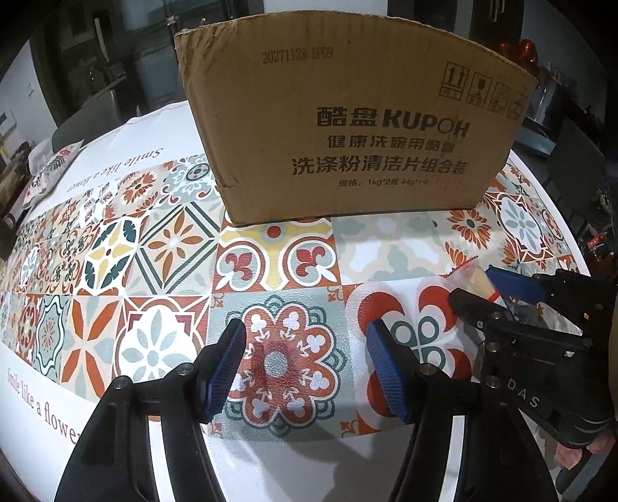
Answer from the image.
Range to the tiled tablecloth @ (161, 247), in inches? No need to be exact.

Approx. 7 in.

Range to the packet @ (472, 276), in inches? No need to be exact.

Approx. 6 in.

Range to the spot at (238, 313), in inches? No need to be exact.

Approx. 6 in.

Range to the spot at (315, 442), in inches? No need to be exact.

Approx. 4 in.

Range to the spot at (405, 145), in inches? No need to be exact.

Approx. 5 in.

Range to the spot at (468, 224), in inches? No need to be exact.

Approx. 7 in.

